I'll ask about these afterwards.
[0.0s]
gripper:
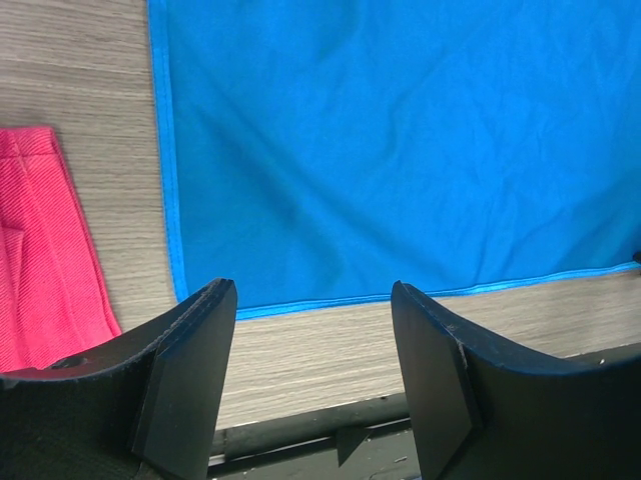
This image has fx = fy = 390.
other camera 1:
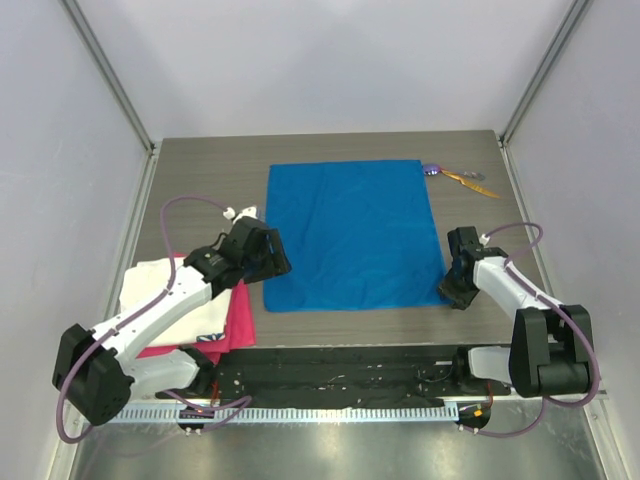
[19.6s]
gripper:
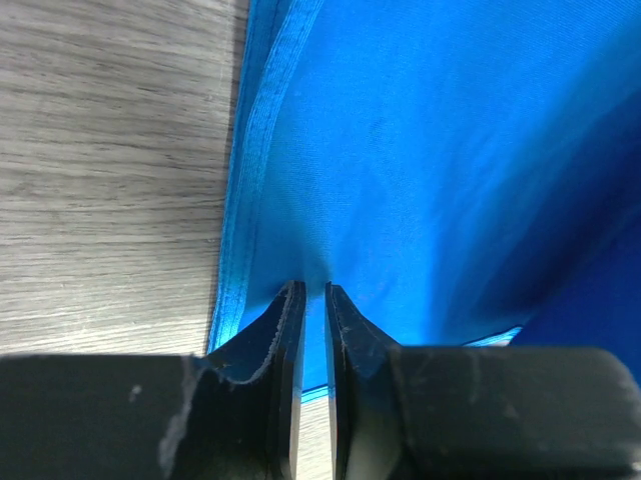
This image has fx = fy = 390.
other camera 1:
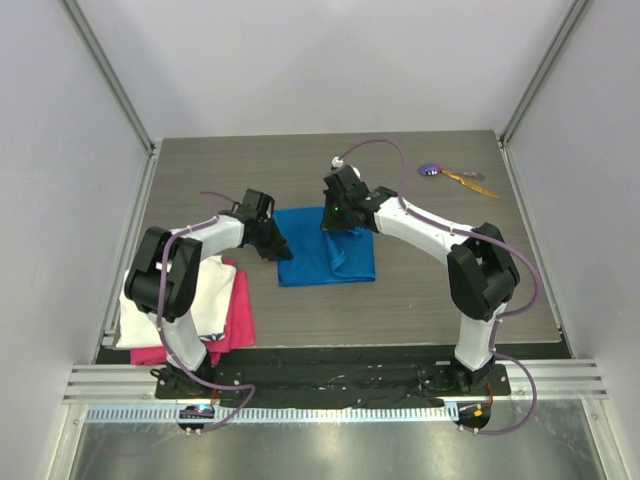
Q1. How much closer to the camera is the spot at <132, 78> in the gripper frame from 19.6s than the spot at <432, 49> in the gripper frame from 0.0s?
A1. 0.175 meters

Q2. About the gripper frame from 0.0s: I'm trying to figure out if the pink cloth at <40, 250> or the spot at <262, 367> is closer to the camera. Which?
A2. the pink cloth at <40, 250>

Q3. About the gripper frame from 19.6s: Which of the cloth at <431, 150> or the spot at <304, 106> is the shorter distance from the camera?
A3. the spot at <304, 106>

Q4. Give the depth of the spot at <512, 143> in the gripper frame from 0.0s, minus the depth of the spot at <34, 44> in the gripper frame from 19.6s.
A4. 0.233 meters

